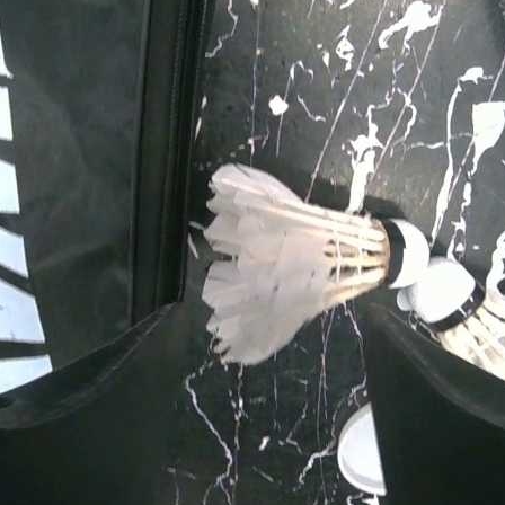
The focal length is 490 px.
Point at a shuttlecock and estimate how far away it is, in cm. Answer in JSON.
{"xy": [315, 254], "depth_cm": 15.6}
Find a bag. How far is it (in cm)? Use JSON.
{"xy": [0, 95], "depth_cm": 16.3}
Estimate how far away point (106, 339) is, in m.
0.20
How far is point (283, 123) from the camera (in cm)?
17.9
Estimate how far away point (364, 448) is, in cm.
25.0
